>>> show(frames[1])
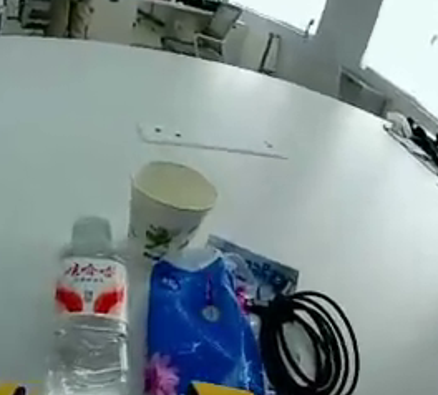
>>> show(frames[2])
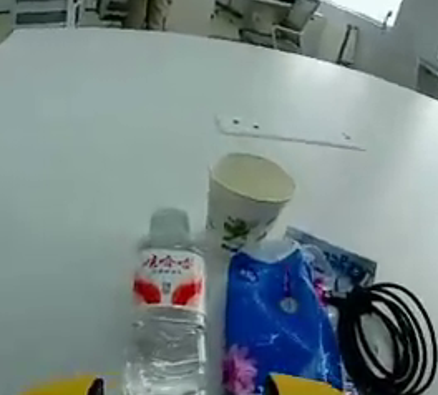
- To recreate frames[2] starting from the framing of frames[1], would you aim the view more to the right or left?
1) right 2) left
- 2) left
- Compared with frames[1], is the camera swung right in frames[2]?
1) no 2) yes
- 1) no
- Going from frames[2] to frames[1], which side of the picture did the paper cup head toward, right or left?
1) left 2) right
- 1) left
